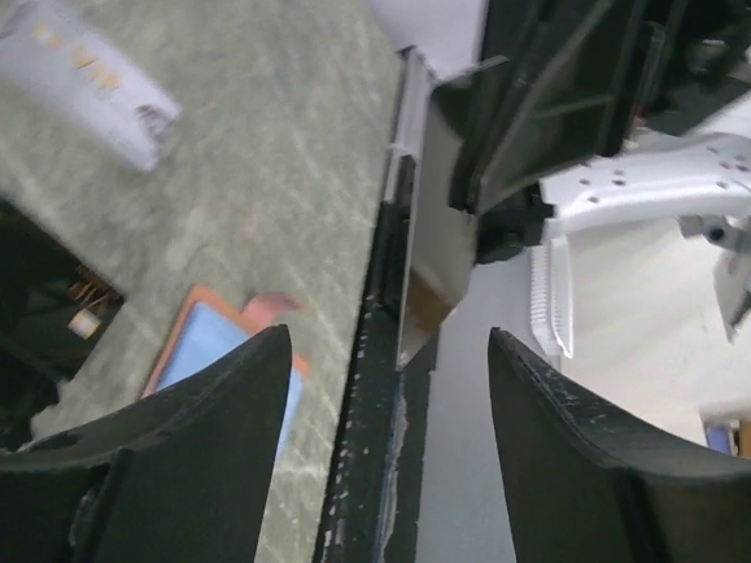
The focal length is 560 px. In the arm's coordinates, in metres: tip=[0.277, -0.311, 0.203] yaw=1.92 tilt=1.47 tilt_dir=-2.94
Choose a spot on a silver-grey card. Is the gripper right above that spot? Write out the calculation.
Silver-grey card: pixel (47, 52)
Spot straight below the gripper: (31, 423)
Gap right in the image ≈ -0.054 m, ignoring height (the point only appears right of the landing spot because of the viewpoint)
Gap up in the image ≈ 0.171 m
Image right, in the arm's axes = (cos(yaw), sin(yaw)) = (cos(1.92), sin(1.92)) = (-0.342, 0.940)
Image up, in the arm's axes = (-sin(yaw), cos(yaw)) = (-0.940, -0.342)
Move = gap right × image right + gap up × image up = -0.054 × (-0.342, 0.940) + 0.171 × (-0.940, -0.342) = (-0.142, -0.109) m
Target = tip + move = (0.277, -0.311) + (-0.142, -0.109) = (0.135, -0.420) m
Length of the move = √((-0.142)² + (-0.109)²) = 0.179 m
Lined up (within 0.02 m)? 0.179 ≥ 0.02, so no
